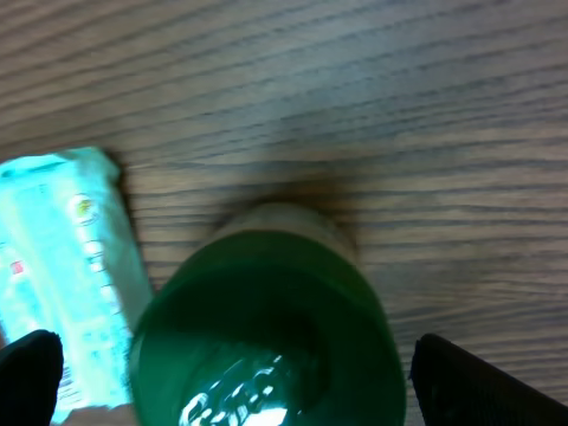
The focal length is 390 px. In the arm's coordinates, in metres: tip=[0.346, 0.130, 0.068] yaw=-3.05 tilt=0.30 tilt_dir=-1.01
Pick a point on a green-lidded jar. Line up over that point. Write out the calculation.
Green-lidded jar: pixel (264, 350)
Where the gripper would land: (238, 352)
Error right in the image ≈ 0.008 m
Error up in the image ≈ 0.005 m
Image right, in the arm's axes = (cos(yaw), sin(yaw)) = (cos(-3.05), sin(-3.05)) = (-0.996, -0.091)
Image up, in the arm's axes = (-sin(yaw), cos(yaw)) = (0.091, -0.996)
Move = error right × image right + error up × image up = 0.008 × (-0.996, -0.091) + 0.005 × (0.091, -0.996) = (-0.008, -0.006) m
New position = tip + move = (0.346, 0.130) + (-0.008, -0.006) = (0.338, 0.124) m
Distance to move = √((-0.008)² + (-0.006)²) = 0.010 m
Lined up before the move (within 0.02 m)? 0.010 < 0.02, so yes
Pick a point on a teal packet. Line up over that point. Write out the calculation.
Teal packet: pixel (36, 208)
Where the gripper would land: (238, 352)
Error right in the image ≈ -0.089 m
Error up in the image ≈ 0.025 m
Image right, in the arm's axes = (cos(yaw), sin(yaw)) = (cos(-3.05), sin(-3.05)) = (-0.996, -0.091)
Image up, in the arm's axes = (-sin(yaw), cos(yaw)) = (0.091, -0.996)
Move = error right × image right + error up × image up = -0.089 × (-0.996, -0.091) + 0.025 × (0.091, -0.996) = (0.091, -0.017) m
New position = tip + move = (0.346, 0.130) + (0.091, -0.017) = (0.437, 0.113) m
Distance to move = √(0.091² + (-0.017)²) = 0.093 m
Lined up before the move (within 0.02 m)? 0.093 ≥ 0.02, so no
